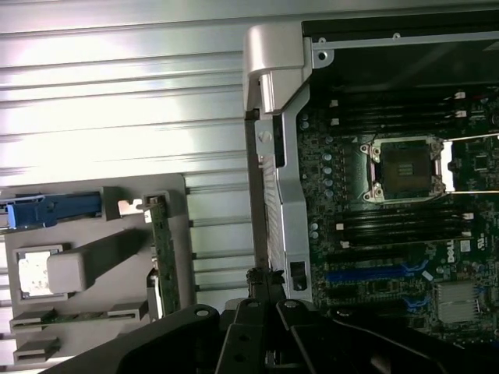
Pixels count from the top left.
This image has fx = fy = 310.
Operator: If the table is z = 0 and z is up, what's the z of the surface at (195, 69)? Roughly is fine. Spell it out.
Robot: zero millimetres
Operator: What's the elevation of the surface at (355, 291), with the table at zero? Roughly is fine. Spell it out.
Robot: sixteen millimetres
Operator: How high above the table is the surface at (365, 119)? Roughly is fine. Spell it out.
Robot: sixteen millimetres
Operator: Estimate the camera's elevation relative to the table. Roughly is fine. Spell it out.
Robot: three hundred sixty-seven millimetres
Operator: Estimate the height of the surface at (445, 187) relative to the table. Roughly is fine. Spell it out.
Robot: twenty millimetres
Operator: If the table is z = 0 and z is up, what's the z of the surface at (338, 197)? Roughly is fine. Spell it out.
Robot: fifteen millimetres
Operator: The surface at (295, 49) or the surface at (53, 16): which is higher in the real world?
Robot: the surface at (295, 49)
